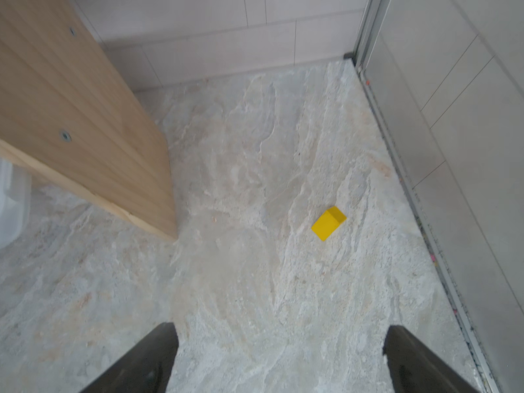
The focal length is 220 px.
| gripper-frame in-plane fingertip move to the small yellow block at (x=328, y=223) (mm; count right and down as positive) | (78, 92) |
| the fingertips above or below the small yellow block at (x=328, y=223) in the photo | below |
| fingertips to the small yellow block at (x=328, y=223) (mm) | 276 |
